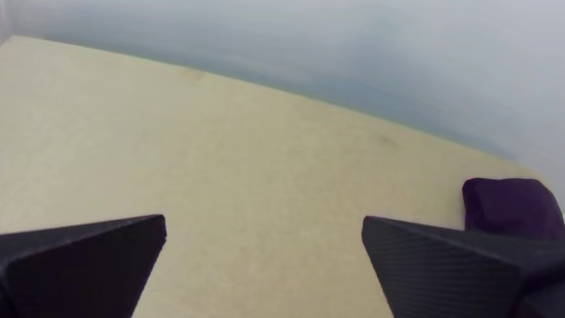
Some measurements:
<question>What distance separates pixel (351,230) from the camera?
a) 33.9cm b) 71.9cm</question>
<answer>a</answer>
<question>Who's farther from the camera here, pixel (419,15) or pixel (110,162)?
a) pixel (419,15) b) pixel (110,162)</question>
<answer>a</answer>
<question>Does pixel (461,210) appear closer to the camera than pixel (75,218) in this picture?
a) Yes b) No</question>
<answer>b</answer>
<question>pixel (50,78) or pixel (19,16) nearer to camera
a) pixel (19,16) b) pixel (50,78)</question>
<answer>b</answer>
<question>Next, the distance between pixel (19,16) and pixel (419,15).
a) 438.4cm b) 56.5cm c) 221.4cm d) 111.8cm</question>
<answer>d</answer>
